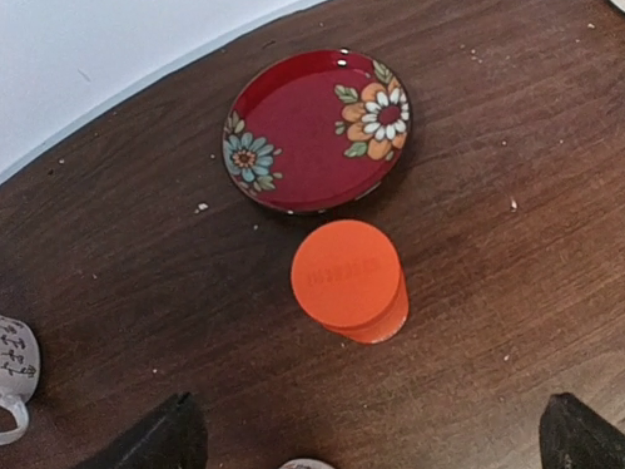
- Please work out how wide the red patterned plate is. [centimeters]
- ~15.7 centimeters
